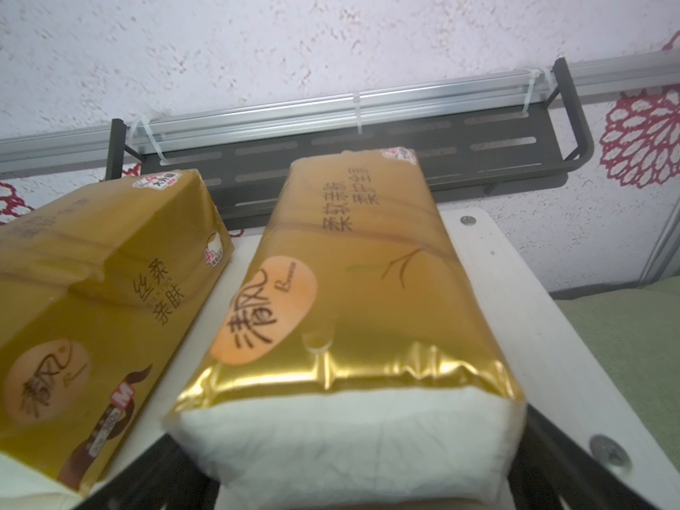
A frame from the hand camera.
Prompt: How much distance separates the camera from the point at <335, 34>?
1. 49.0 cm 2. 31.0 cm 3. 77.6 cm 4. 19.6 cm
Response: 2

Prompt: depth of the point at <510, 286>
1. 33.1 cm 2. 17.1 cm 3. 64.1 cm 4. 124.2 cm
Response: 2

Prompt: Tell me how far it is between the point at <54, 475> and the point at <510, 286>.
1. 32.8 cm 2. 48.0 cm 3. 22.3 cm
Response: 3

Prompt: Find the real distance, not the image one, between the point at <213, 323> and the point at <68, 322>.
1. 14.7 cm 2. 28.8 cm 3. 7.5 cm
Response: 3

Prompt: What's the range from the camera to the point at <213, 323>?
1. 9.2 cm 2. 39.4 cm 3. 4.5 cm 4. 19.1 cm
Response: 4

Prompt: How do the point at <68, 322> and the point at <141, 89> compare, which is closer to the camera?
1. the point at <141, 89> 2. the point at <68, 322>
Response: 2

Prompt: Depth difference? the point at <202, 194> vs. the point at <54, 475>.
1. 63.6 cm 2. 18.2 cm 3. 34.0 cm 4. 9.7 cm
Response: 4

Prompt: Could you tell me how far apart the point at <141, 89> and the point at <202, 194> really are?
1. 23.5 cm 2. 12.5 cm 3. 82.9 cm 4. 44.1 cm
Response: 1

